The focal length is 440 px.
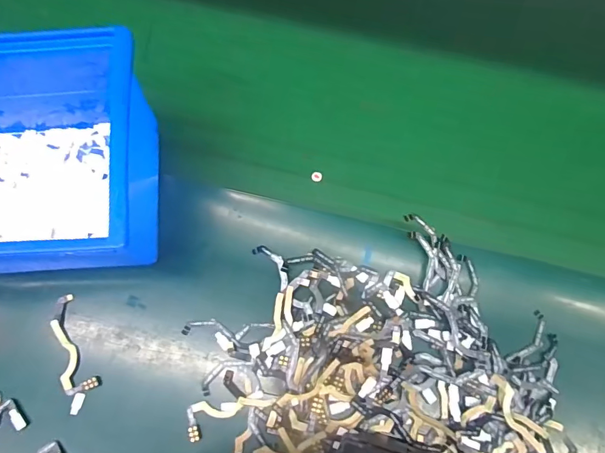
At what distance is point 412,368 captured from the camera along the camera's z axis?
228 millimetres

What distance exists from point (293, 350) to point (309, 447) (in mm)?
50

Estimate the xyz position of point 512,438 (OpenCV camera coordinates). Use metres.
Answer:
(0.108, 0.110, 0.221)

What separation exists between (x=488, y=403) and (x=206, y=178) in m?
0.20

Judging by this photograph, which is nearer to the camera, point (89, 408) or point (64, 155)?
point (89, 408)

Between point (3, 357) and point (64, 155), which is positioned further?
point (64, 155)

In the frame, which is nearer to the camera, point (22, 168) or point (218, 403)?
point (218, 403)

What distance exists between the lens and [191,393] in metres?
0.23

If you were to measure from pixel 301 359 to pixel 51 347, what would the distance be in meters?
0.14

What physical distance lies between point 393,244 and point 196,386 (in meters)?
0.13

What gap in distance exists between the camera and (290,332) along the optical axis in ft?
0.77

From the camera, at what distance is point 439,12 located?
0.54 metres

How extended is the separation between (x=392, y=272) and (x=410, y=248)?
0.056ft

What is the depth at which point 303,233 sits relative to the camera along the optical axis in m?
0.25

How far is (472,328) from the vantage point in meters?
0.24

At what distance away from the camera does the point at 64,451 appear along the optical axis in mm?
219

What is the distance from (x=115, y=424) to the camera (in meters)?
0.23

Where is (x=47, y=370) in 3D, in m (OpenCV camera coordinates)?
(-0.138, 0.079, 0.231)

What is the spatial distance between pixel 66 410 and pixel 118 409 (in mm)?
27

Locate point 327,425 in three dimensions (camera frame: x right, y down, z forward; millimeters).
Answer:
(13, 104, 221)

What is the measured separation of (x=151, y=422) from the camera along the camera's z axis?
8.87 inches
